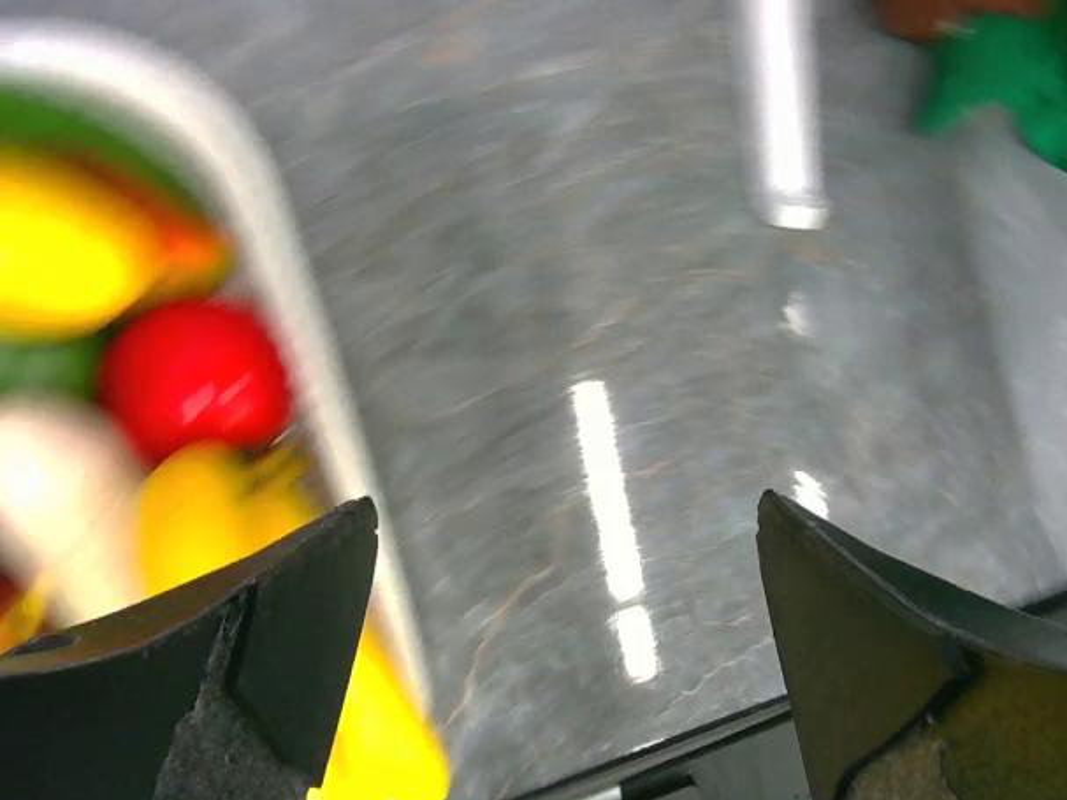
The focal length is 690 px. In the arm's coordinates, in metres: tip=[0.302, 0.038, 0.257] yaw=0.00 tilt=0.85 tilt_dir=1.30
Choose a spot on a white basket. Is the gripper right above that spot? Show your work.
White basket: pixel (115, 78)
Where the gripper would land: (444, 427)
Error right in the picture ≈ -0.130 m
Error up in the picture ≈ 0.142 m
Picture right, in the arm's axes = (cos(yaw), sin(yaw)) = (cos(0.00), sin(0.00)) = (1.000, 0.000)
Picture up, in the arm's axes = (-sin(yaw), cos(yaw)) = (0.000, 1.000)
Move = error right * picture right + error up * picture up = -0.130 * (1.000, 0.000) + 0.142 * (0.000, 1.000) = (-0.130, 0.142) m
Goal = tip + move = (0.302, 0.038) + (-0.130, 0.142) = (0.172, 0.180) m
Length of the move = sqrt((-0.130)^2 + 0.142^2) = 0.193 m
Lined up (within 0.02 m)? 0.193 >= 0.02, so no
